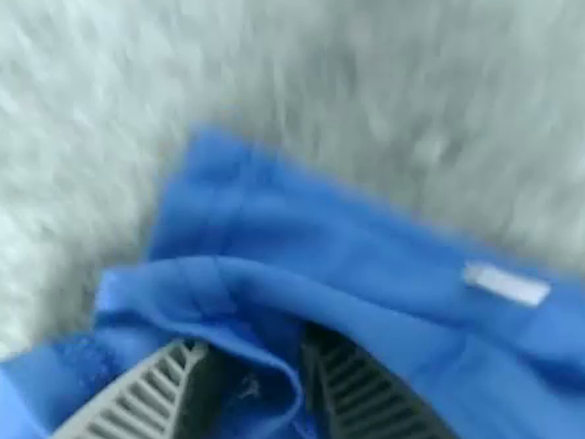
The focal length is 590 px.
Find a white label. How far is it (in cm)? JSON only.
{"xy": [503, 284], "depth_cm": 14.2}
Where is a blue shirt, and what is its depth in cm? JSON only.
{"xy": [395, 327], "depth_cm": 13.6}
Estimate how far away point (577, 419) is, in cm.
14.4
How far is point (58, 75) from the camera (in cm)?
14.0
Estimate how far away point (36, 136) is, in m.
0.143
